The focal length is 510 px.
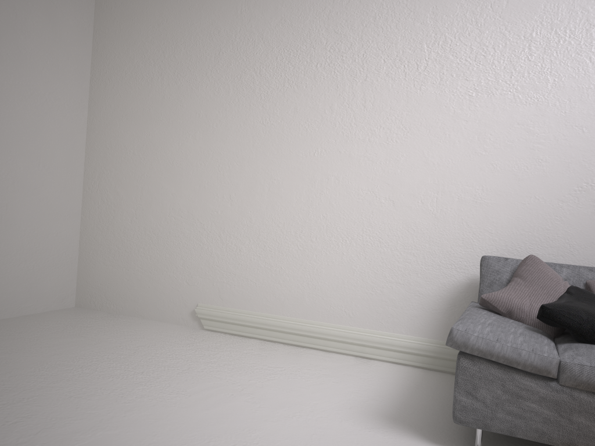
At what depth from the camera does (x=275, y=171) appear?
3678 mm

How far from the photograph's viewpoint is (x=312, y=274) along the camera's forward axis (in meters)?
3.56

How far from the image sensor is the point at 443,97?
3242 millimetres

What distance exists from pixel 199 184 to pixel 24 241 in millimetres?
1380

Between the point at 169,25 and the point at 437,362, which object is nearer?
the point at 437,362

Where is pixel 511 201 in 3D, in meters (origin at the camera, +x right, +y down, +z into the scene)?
(1.16, -0.13, 3.09)

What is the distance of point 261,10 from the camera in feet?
12.3

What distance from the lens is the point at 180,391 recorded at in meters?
2.55

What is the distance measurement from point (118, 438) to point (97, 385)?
2.12 ft

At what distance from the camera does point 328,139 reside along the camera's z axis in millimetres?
3530

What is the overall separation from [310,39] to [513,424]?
8.96 ft

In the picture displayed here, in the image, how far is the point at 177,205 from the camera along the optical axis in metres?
3.99

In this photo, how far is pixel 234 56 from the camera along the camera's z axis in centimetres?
382

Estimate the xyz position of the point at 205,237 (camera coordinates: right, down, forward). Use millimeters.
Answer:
(-846, 103, 3887)

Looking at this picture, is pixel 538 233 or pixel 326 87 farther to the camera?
pixel 326 87

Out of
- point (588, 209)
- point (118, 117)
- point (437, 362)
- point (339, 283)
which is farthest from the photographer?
point (118, 117)

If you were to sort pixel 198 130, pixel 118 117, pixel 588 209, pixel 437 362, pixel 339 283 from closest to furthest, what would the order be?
pixel 588 209 → pixel 437 362 → pixel 339 283 → pixel 198 130 → pixel 118 117

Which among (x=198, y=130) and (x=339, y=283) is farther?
(x=198, y=130)

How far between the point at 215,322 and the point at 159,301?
1.77 ft

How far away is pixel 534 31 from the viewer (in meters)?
3.05

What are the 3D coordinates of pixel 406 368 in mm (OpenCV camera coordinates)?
(557, 913, 3240)

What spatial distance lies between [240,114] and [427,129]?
138 cm

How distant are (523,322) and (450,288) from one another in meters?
0.78
